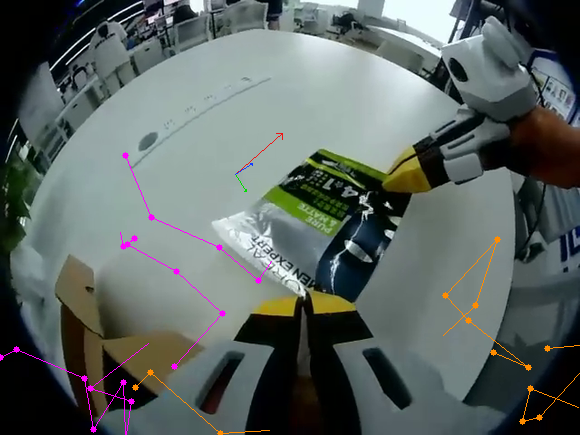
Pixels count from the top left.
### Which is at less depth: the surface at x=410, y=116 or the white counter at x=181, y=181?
The white counter at x=181, y=181 sits closer.

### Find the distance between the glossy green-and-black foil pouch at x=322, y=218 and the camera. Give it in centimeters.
The depth is 16.2 cm.

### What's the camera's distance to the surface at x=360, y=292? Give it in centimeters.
14.0 cm, roughly.

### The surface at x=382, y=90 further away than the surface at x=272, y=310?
yes

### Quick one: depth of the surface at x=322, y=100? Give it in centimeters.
26.6 cm from the camera.

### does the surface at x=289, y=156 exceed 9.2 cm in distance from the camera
yes

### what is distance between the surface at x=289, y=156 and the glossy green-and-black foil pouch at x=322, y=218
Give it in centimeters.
About 8.5 cm apart.

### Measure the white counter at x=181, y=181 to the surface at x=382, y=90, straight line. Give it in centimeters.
Around 38.9 cm.

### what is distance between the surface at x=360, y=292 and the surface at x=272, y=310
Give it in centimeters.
I get 8.5 cm.

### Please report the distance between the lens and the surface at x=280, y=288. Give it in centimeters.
14.5 cm from the camera.

